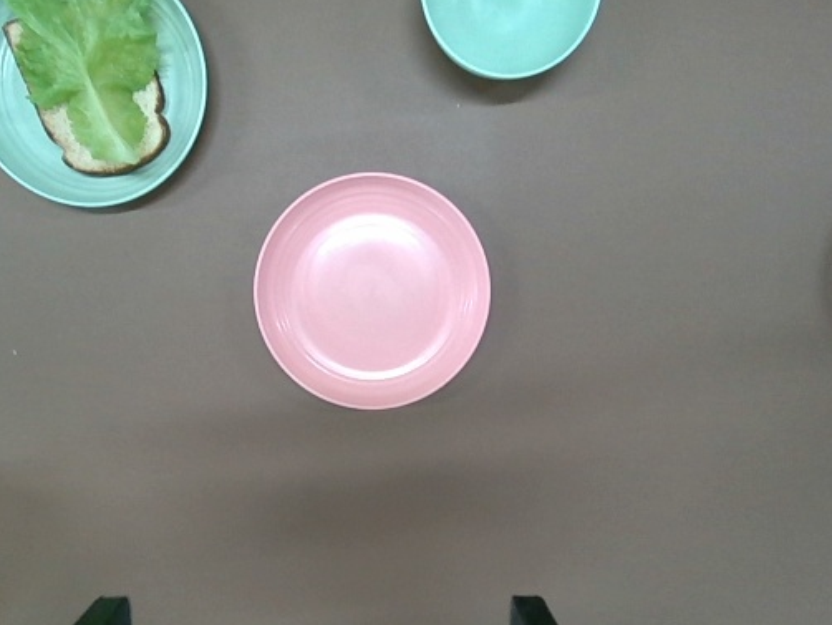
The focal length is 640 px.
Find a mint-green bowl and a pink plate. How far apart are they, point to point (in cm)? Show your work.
Mint-green bowl: at (503, 20), depth ≈ 51.8 cm
Pink plate: at (370, 274), depth ≈ 55.8 cm
Offset in the image plane ≈ 22.7 cm
Depth offset = 55.8 - 51.8 = 4.0 cm
Straight-line distance = √(offset in the image plane² + depth offset²) = √(22.7² + 4.0²) = 23.0 cm
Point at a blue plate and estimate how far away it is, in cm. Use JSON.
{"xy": [5, 121], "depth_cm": 53.1}
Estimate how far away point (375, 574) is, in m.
0.60
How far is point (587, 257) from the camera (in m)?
0.56
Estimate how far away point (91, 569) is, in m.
0.61
